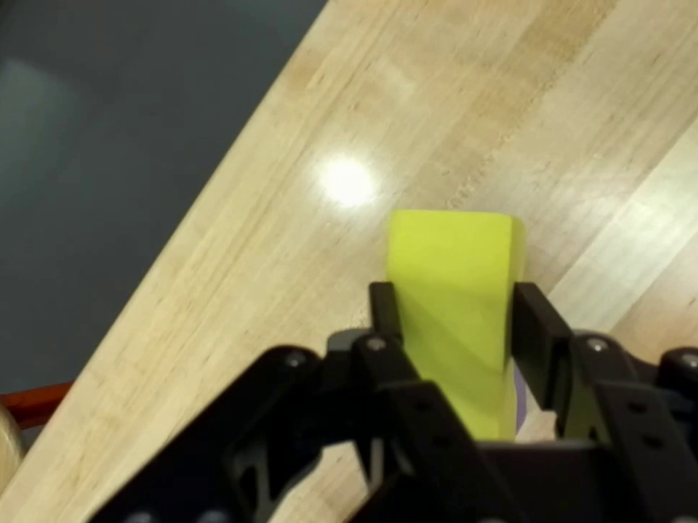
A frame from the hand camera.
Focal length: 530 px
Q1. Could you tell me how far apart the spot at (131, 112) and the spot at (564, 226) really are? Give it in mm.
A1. 1834 millimetres

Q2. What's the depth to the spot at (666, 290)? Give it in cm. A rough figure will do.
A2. 21 centimetres

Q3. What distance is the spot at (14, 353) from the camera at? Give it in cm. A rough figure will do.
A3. 192 centimetres

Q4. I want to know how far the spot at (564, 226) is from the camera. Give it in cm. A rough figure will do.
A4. 22 centimetres

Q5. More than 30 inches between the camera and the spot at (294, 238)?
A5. nope

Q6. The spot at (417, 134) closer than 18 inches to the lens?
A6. yep

